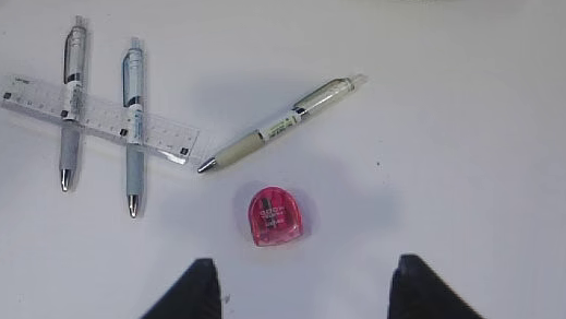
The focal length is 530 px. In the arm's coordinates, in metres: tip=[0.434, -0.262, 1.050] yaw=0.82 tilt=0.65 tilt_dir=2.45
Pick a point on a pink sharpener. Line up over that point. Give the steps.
Pink sharpener: at (276, 216)
Spot straight below the gripper: (311, 276)
Offset right in the image ≈ -0.024 m
Offset up in the image ≈ 0.042 m
Image right, in the arm's axes = (cos(yaw), sin(yaw)) = (cos(0.82), sin(0.82)) = (0.682, 0.731)
Image up, in the arm's axes = (-sin(yaw), cos(yaw)) = (-0.731, 0.682)
Move = offset right * image right + offset up * image up = -0.024 * (0.682, 0.731) + 0.042 * (-0.731, 0.682) = (-0.047, 0.011) m
Target = tip + move = (0.434, -0.262) + (-0.047, 0.011) = (0.387, -0.251) m
Distance to move = sqrt((-0.047)^2 + 0.011^2) = 0.048 m
Already lined up (within 0.02 m)? 0.048 >= 0.02, so no
